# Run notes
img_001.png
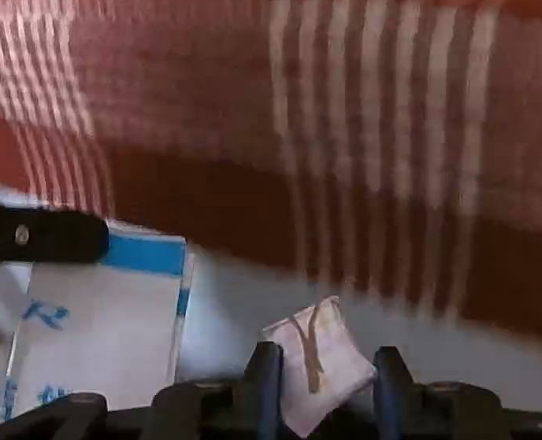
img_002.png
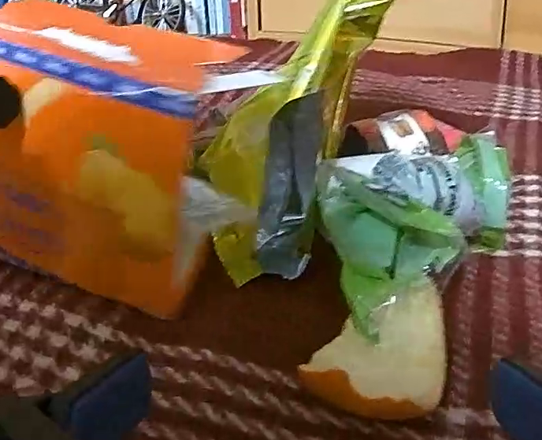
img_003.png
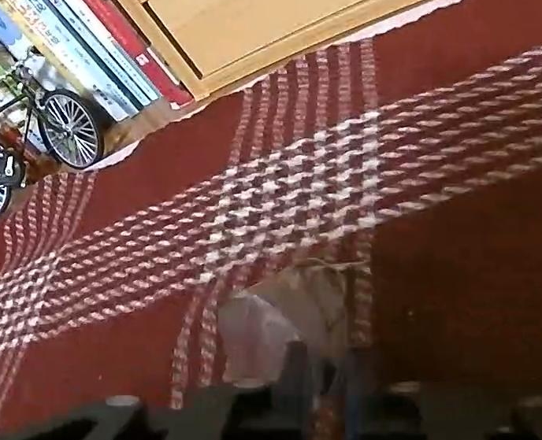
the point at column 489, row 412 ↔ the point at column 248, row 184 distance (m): 0.210
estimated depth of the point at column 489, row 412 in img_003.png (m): 0.083
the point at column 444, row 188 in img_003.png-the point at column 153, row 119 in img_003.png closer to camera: point at column 444, row 188 in img_003.png
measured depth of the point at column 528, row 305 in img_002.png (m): 0.200
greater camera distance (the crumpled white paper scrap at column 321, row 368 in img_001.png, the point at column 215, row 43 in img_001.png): point at column 215, row 43 in img_001.png
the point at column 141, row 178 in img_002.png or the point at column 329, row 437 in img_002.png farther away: point at column 141, row 178 in img_002.png
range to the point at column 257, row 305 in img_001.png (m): 0.445
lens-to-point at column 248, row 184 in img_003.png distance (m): 0.283
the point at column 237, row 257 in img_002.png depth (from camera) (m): 0.215
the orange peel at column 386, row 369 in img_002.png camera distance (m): 0.165
